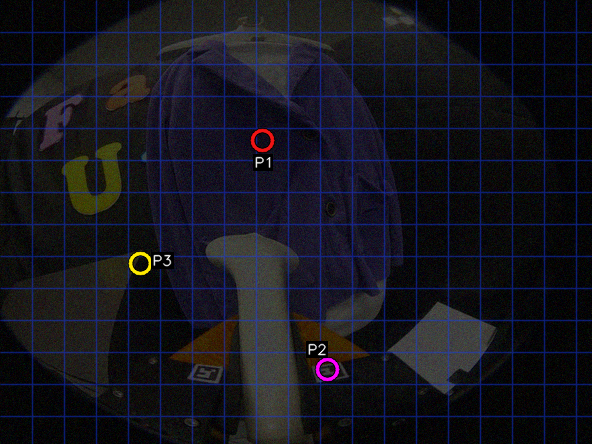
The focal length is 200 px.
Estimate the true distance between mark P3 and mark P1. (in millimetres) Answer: ~288 millimetres
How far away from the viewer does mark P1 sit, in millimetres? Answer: ~244 millimetres
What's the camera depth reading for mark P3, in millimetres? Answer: ~249 millimetres
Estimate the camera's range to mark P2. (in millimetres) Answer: ~61 millimetres
